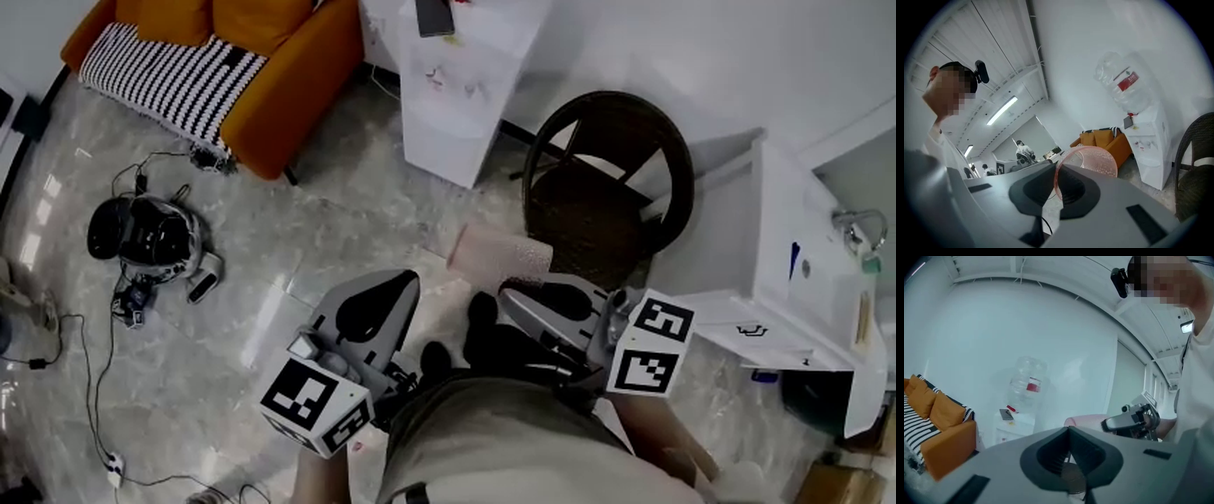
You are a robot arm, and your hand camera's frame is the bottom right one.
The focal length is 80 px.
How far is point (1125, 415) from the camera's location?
5.32 inches

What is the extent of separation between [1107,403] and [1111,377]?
41.3cm

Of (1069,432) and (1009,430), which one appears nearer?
(1069,432)

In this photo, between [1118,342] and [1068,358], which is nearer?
[1068,358]

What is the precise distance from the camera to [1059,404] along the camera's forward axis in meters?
0.942

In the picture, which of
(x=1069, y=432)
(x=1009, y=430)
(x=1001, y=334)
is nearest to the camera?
(x=1069, y=432)

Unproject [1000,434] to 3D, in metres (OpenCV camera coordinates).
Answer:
(-0.457, 0.403, 0.509)

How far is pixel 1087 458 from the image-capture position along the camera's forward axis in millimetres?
58

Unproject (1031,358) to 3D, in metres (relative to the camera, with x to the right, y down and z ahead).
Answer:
(-0.212, -0.167, 0.649)

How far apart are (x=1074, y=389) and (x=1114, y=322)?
5.423ft

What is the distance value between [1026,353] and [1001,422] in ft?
2.413

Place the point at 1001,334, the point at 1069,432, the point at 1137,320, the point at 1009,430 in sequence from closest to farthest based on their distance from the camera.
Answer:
the point at 1069,432 → the point at 1009,430 → the point at 1001,334 → the point at 1137,320

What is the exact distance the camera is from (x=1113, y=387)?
135.0cm

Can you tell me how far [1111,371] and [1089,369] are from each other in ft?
1.376

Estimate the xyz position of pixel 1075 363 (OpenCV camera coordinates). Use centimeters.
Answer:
(20.3, -20.7, 104.4)

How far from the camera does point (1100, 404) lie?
3.507ft

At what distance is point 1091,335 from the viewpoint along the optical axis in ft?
3.813

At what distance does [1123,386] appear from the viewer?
1.428 m

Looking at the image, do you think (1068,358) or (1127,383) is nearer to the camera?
(1068,358)

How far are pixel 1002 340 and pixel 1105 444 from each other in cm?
120.5

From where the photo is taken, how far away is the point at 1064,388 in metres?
0.978

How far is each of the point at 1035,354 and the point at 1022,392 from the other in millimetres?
510

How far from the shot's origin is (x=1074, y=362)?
41.08 inches
